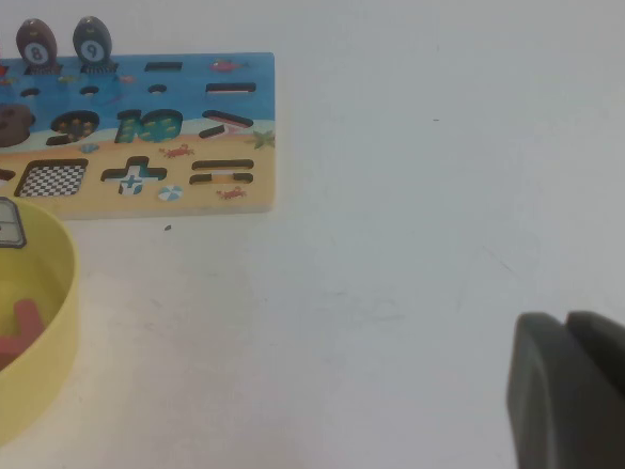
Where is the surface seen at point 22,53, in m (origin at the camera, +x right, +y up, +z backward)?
(-0.207, 0.129, -0.465)

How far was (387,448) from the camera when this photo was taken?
0.792 feet

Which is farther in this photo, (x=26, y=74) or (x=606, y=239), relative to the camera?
(x=26, y=74)

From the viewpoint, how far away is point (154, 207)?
35.2cm

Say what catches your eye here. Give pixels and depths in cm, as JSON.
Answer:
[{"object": "yellow bowl", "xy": [59, 326], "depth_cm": 23.8}]

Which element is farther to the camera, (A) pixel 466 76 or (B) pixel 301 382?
(A) pixel 466 76

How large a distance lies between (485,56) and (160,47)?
24.8cm

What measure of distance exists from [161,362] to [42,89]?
0.265 m

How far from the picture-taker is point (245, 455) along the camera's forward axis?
240 millimetres

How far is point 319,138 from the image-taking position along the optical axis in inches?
15.97

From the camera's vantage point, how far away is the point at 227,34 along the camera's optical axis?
52.2 centimetres

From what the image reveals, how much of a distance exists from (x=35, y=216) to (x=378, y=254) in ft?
0.521

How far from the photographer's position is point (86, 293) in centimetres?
30.5

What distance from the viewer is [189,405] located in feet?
0.843

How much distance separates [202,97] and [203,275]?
172mm

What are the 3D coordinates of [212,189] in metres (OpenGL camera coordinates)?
(-0.056, 0.025, -0.363)

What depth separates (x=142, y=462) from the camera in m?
0.239

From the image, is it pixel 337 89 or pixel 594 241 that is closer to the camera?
pixel 594 241
